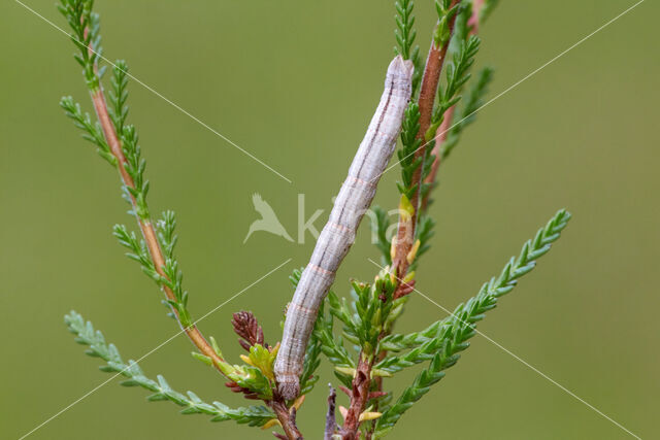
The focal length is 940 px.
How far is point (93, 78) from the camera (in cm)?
6.5
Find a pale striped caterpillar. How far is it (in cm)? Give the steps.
Position in the image: (342, 226)
Opposite edges: (277, 386), (407, 62)
Span in pixels = sqrt((407 - 277)^2 + (386 - 62)^2) = 349 px
Physical span ≈ 2.5 cm
Distance = focal length * physical span / span in pixels = 940 * 2.5 / 349 = 6.7 cm
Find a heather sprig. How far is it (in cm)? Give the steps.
Position in the image: (159, 383)
Opposite edges: (64, 319), (262, 425)
Span in pixels = sqrt((262 - 64)^2 + (425 - 319)^2) = 225 px
Physical span ≈ 1.5 cm
Distance = focal length * physical span / span in pixels = 940 * 1.5 / 225 = 6.3 cm
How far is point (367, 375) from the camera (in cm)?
6.0
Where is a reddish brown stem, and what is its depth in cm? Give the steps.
Position in the image: (144, 223)
Opposite edges: (91, 93), (219, 369)
Span in pixels = sqrt((219 - 91)^2 + (369 - 93)^2) = 304 px
Physical span ≈ 2.1 cm
Distance = focal length * physical span / span in pixels = 940 * 2.1 / 304 = 6.5 cm
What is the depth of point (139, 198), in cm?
6.5
